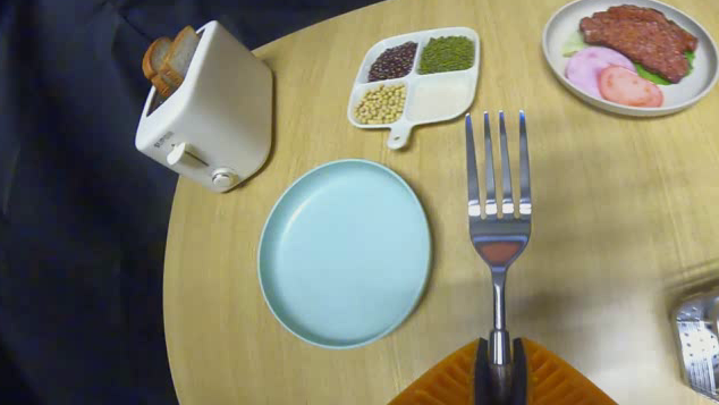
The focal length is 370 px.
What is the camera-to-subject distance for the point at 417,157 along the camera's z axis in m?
0.38

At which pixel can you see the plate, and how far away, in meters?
[345, 252], 0.380 meters

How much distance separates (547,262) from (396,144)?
0.655 ft

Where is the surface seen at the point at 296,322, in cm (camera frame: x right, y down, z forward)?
(-7.4, 13.9, 36.8)

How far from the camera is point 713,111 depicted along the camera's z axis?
0.23 meters

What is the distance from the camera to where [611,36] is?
288 millimetres

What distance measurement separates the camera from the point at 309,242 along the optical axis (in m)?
0.41

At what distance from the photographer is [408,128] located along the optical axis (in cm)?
38.0

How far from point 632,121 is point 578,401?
0.32 m

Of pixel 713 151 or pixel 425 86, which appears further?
pixel 425 86

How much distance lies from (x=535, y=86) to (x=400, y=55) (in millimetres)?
187

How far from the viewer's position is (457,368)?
113mm

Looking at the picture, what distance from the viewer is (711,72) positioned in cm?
22.2

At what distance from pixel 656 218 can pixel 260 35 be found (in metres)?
0.88

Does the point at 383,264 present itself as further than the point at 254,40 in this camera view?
No

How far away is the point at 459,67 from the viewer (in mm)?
389

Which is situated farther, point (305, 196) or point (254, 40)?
point (254, 40)

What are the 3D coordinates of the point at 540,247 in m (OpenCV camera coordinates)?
(0.150, 0.046, 0.285)
